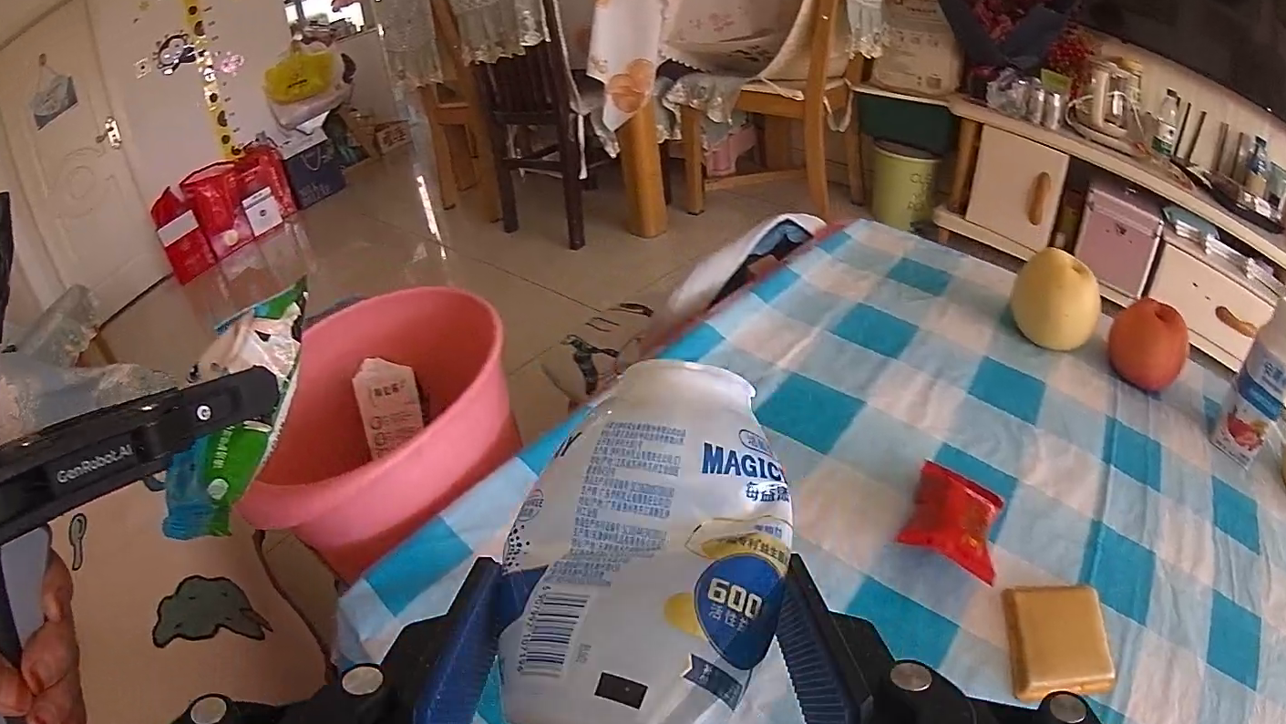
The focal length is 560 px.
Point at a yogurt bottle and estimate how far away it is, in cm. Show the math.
Pixel: (648, 546)
Edges: (514, 523), (780, 583)
Size in the image = √((780 − 514)² + (583 − 523)²) = 273 px
True size ≈ 5.9 cm
Depth = focal length × true size ÷ size in the image = 560 × 5.9 ÷ 273 = 12.1 cm
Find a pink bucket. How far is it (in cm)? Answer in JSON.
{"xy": [349, 505], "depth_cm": 27.6}
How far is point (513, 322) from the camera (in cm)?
135.5
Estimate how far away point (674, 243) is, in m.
1.562
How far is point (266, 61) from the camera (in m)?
2.136
